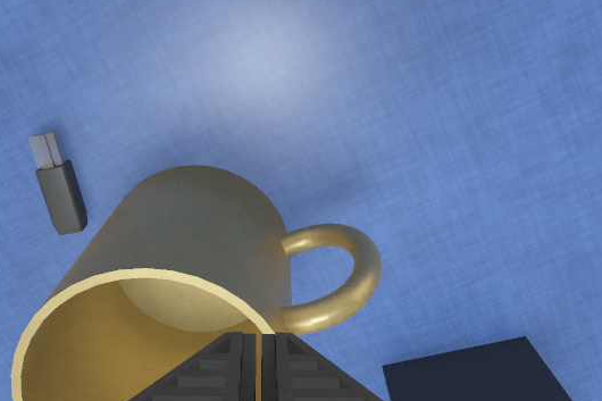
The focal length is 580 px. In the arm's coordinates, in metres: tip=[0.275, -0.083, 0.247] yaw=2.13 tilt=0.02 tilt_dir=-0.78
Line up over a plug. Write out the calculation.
Plug: at (58, 183)
Spot straight below the gripper: (270, 139)
Offset right in the picture ≈ -0.094 m
Offset up in the picture ≈ -0.020 m
Picture right, in the arm's axes = (cos(yaw), sin(yaw)) = (cos(2.13), sin(2.13)) = (-0.531, 0.848)
Picture up, in the arm's axes = (-sin(yaw), cos(yaw)) = (-0.848, -0.531)
Move = offset right × picture right + offset up × picture up = -0.094 × (-0.531, 0.848) + (-0.020) × (-0.848, -0.531) = (0.067, -0.069) m
Target = tip + move = (0.275, -0.083) + (0.067, -0.069) = (0.342, -0.152) m
Length of the move = √(0.067² + (-0.069)²) = 0.096 m
Lined up before moving (within 0.02 m)? 0.096 ≥ 0.02, so no
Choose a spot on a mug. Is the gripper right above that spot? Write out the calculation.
Mug: at (169, 318)
Spot straight below the gripper: (270, 139)
Offset right in the picture ≈ -0.048 m
Offset up in the picture ≈ -0.092 m
Picture right, in the arm's axes = (cos(yaw), sin(yaw)) = (cos(2.13), sin(2.13)) = (-0.531, 0.848)
Picture up, in the arm's axes = (-sin(yaw), cos(yaw)) = (-0.848, -0.531)
Move = offset right × picture right + offset up × picture up = -0.048 × (-0.531, 0.848) + (-0.092) × (-0.848, -0.531) = (0.104, 0.008) m
Target = tip + move = (0.275, -0.083) + (0.104, 0.008) = (0.379, -0.075) m
Length of the move = √(0.104² + 0.008²) = 0.104 m
Lined up (within 0.02 m)? 0.104 ≥ 0.02, so no
